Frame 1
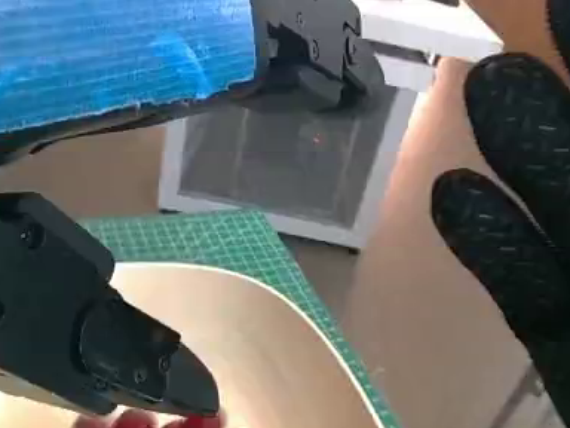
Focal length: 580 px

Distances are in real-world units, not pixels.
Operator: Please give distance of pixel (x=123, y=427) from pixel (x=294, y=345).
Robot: 11.6 cm.
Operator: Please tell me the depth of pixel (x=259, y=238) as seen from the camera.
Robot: 48.5 cm.
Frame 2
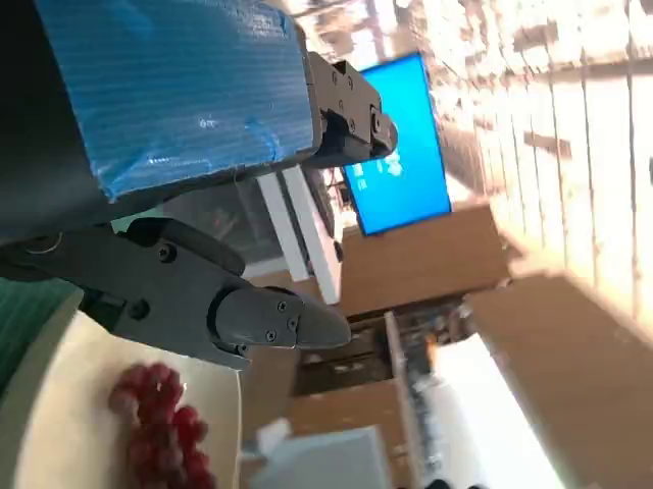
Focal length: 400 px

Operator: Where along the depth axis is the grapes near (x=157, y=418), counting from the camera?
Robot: 32.4 cm.
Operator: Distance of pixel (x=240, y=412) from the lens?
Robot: 41.7 cm.
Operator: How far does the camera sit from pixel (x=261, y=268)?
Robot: 176.9 cm.
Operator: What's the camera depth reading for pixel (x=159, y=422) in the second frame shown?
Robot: 32.2 cm.
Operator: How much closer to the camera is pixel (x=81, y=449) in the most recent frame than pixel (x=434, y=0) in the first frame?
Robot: 114.2 cm.
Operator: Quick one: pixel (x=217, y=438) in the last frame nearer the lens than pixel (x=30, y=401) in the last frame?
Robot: No.
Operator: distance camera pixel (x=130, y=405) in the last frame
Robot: 32.5 cm.
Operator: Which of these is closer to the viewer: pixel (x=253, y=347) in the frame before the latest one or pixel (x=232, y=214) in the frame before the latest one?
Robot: Pixel (x=253, y=347) in the frame before the latest one.
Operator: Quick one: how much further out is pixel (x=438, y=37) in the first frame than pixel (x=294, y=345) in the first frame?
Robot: 86.9 cm.
